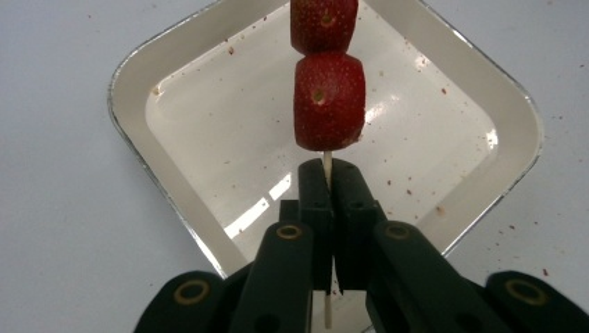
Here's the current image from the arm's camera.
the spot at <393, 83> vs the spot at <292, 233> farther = The spot at <393, 83>
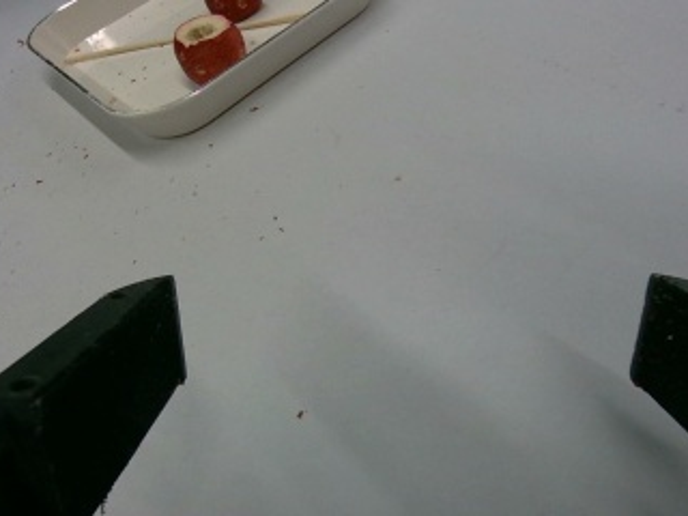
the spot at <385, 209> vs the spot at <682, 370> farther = The spot at <385, 209>
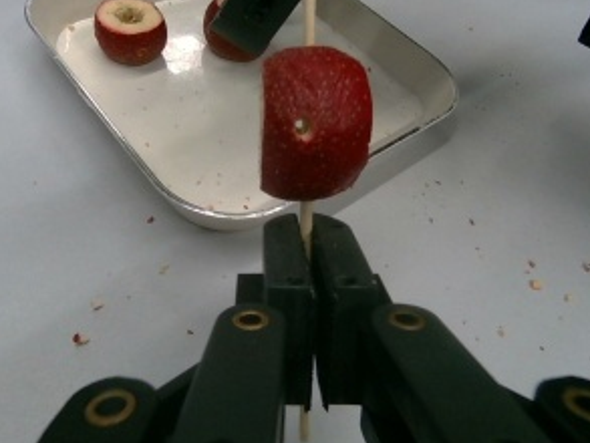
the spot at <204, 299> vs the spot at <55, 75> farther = The spot at <55, 75>
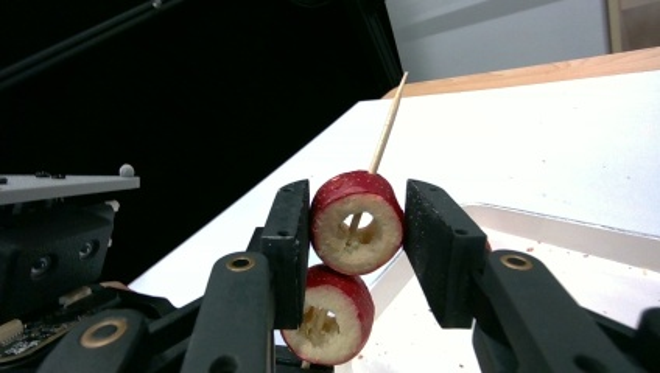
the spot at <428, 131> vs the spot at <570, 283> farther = The spot at <428, 131>
